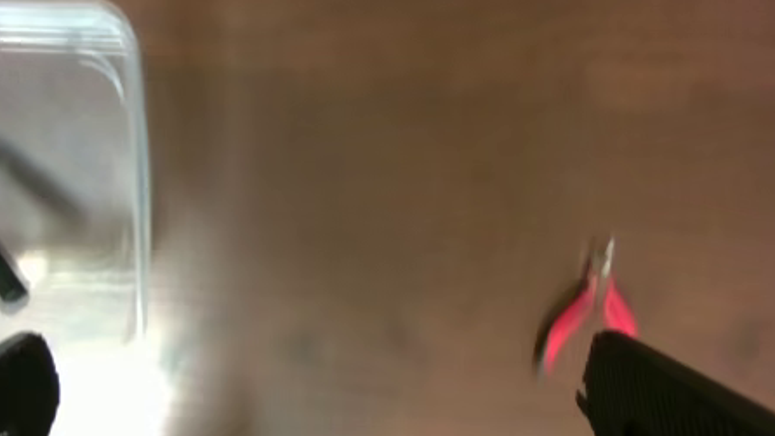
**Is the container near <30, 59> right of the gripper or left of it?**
left

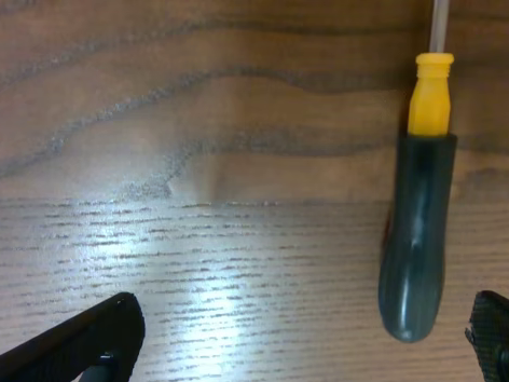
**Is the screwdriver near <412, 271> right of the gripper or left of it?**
right

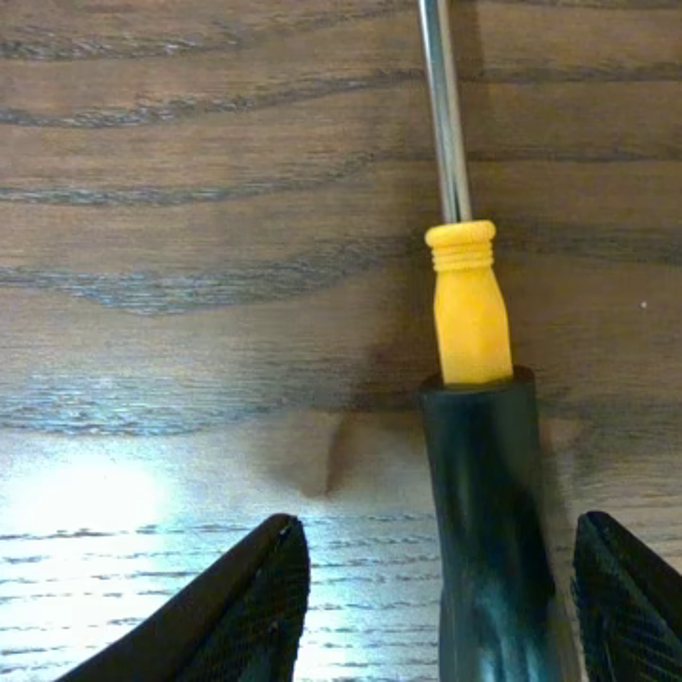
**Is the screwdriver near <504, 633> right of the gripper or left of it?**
right

